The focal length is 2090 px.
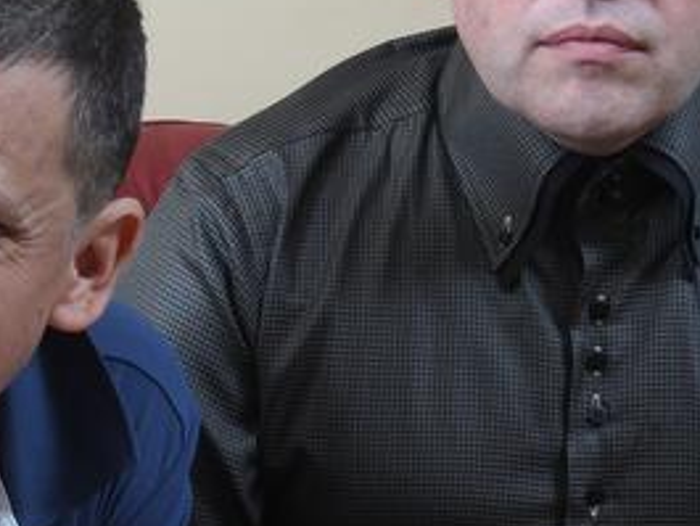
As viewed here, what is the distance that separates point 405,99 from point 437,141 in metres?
0.05

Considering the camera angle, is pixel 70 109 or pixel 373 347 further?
pixel 373 347

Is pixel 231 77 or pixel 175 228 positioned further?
pixel 231 77

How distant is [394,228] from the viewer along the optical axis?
5.07ft

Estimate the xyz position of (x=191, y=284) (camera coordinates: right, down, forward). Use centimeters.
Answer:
(-11, 2, 150)

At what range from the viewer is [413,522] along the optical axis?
1.49m

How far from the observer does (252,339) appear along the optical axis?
151 centimetres

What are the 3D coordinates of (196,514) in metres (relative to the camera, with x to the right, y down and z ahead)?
(-0.11, 0.18, 1.48)

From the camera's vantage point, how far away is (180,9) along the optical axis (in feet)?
7.55

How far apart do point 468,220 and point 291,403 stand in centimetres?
19

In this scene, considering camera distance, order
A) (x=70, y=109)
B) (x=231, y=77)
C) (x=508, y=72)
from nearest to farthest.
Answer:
(x=70, y=109), (x=508, y=72), (x=231, y=77)

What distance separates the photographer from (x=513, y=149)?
1507 mm

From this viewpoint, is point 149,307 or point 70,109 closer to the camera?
point 70,109

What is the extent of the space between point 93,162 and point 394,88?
1.83 feet

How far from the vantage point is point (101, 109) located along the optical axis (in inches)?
43.1

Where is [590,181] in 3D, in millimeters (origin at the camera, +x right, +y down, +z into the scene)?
(171, -58, 1504)

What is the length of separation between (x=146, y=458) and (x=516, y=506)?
35 cm

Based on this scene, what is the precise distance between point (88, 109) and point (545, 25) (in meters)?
0.46

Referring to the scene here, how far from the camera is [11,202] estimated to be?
3.40 feet

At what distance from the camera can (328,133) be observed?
1.58 m

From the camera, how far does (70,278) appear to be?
3.72ft

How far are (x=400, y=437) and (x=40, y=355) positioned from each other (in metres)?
0.35

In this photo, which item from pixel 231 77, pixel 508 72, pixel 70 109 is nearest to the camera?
pixel 70 109
